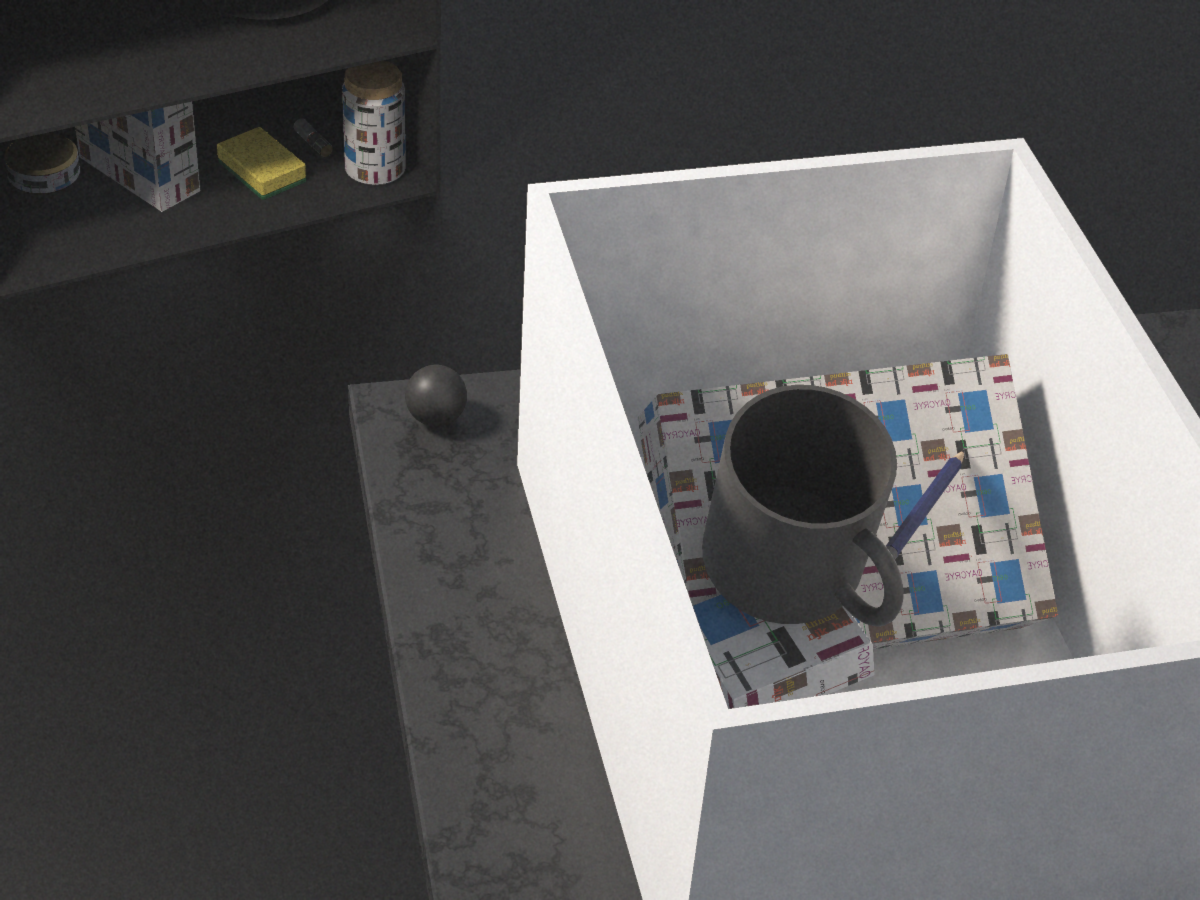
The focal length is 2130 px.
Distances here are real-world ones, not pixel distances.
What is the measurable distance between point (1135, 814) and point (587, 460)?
1.088 ft

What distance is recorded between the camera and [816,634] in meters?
1.139

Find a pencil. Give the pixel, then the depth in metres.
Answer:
(924, 505), 1.179 metres

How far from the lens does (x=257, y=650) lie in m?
2.044

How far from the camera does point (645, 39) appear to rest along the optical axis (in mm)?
2856

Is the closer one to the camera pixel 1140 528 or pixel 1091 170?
pixel 1140 528

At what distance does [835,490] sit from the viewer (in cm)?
117.1

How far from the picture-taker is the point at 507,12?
2.886 metres

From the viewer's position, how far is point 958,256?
1.308 meters

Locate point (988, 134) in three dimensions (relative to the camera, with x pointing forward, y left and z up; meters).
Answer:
(2.738, -0.498, 0.405)

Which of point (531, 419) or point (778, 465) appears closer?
point (778, 465)

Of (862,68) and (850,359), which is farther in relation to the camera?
(862,68)

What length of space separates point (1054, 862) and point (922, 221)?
406mm

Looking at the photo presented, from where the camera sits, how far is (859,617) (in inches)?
43.99

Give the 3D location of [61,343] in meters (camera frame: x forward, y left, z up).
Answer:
(2.349, 0.593, 0.117)

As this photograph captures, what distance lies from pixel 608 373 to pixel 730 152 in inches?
64.08

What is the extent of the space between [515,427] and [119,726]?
2.467ft

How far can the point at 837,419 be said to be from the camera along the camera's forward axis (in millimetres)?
1126
